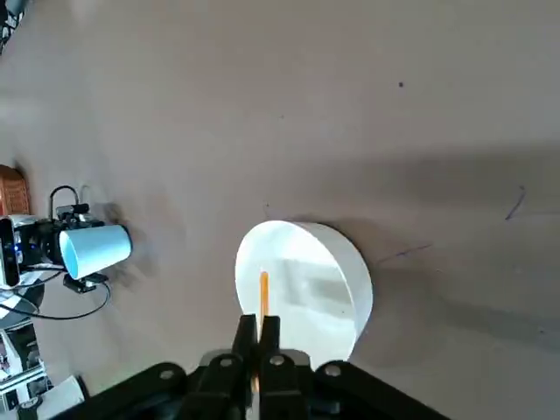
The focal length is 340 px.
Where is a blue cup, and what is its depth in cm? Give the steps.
Location: (94, 250)
Opposite edges: (61, 256), (132, 244)
Apparent span = sqrt((132 - 61)^2 + (256 - 244)^2) = 72 px
True span ≈ 10.7 cm
Depth = focal length * true span / apparent span = 340 * 10.7 / 72 = 50.5 cm
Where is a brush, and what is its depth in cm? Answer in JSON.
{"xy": [264, 298], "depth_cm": 19.8}
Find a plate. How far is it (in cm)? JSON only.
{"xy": [303, 289], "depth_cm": 29.4}
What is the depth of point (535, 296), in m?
0.185
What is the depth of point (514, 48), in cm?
17.1
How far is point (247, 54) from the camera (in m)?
0.297
